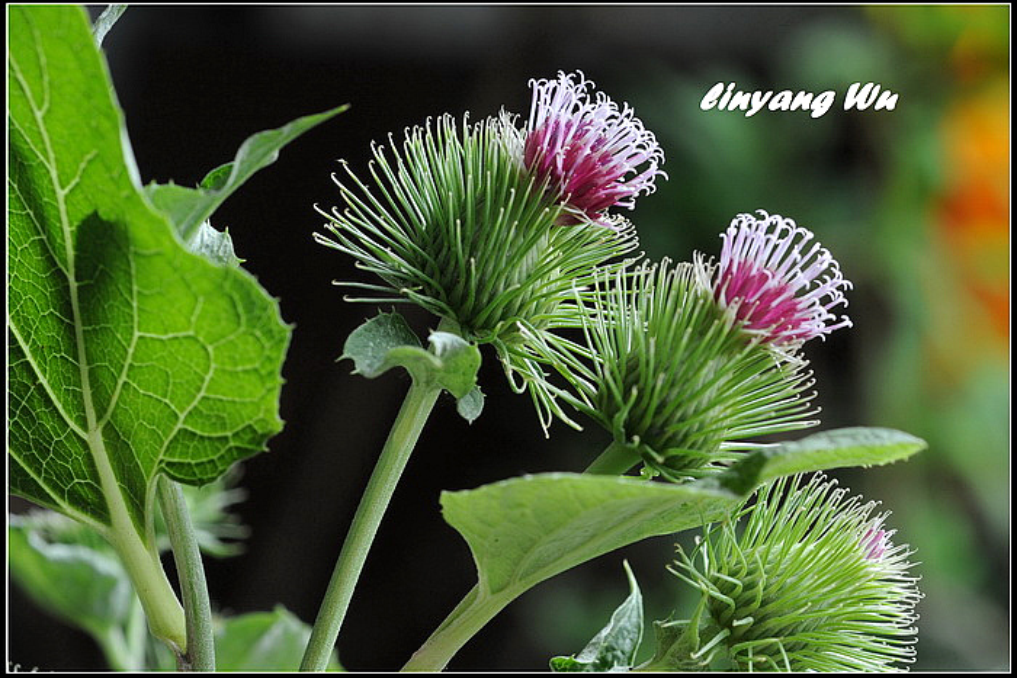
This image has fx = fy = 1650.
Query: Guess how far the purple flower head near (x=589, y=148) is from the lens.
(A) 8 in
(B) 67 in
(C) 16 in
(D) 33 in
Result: A
